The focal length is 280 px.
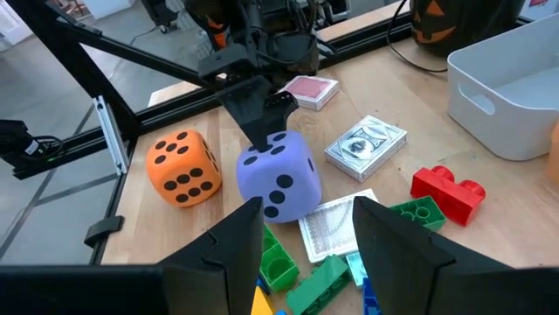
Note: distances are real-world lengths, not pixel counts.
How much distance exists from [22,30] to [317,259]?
616.4 centimetres

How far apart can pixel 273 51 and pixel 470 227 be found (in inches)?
11.08

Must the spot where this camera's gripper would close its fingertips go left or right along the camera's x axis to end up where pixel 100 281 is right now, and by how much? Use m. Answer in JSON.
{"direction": "left", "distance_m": 0.033}

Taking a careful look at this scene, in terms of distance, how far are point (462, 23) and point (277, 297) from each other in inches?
17.91

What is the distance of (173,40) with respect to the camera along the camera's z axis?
3536 mm

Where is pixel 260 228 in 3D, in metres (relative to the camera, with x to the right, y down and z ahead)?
(-0.007, 0.023, 0.092)

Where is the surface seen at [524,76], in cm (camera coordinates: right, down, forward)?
(34.3, -11.6, 39.2)

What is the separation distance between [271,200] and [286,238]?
0.06m

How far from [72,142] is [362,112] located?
61.9cm

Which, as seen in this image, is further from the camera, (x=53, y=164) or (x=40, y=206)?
(x=40, y=206)

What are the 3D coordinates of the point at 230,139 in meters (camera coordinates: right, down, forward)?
(-0.090, -0.035, 0.496)

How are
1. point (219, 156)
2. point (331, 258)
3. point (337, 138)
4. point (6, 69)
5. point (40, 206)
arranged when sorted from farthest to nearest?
point (6, 69) → point (40, 206) → point (219, 156) → point (337, 138) → point (331, 258)

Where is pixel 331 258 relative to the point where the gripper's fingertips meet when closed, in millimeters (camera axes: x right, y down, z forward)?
(38, 77, 162)

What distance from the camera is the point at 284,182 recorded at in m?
0.29

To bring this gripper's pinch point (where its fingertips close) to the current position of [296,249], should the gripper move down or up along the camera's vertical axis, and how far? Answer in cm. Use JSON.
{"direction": "down", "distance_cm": 8.3}

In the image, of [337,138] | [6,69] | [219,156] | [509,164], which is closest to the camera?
[509,164]

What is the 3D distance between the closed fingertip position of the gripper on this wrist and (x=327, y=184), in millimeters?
265

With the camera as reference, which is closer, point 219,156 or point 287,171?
point 287,171

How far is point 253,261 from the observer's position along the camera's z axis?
84mm

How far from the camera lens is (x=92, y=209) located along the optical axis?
1833 millimetres

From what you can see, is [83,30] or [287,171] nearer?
[287,171]

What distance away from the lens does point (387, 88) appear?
0.47 m

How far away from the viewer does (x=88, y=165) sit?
222.5 cm

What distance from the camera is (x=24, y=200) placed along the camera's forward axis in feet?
7.03

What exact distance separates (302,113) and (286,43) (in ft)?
0.56

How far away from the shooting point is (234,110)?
31.1cm

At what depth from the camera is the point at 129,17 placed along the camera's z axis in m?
4.67
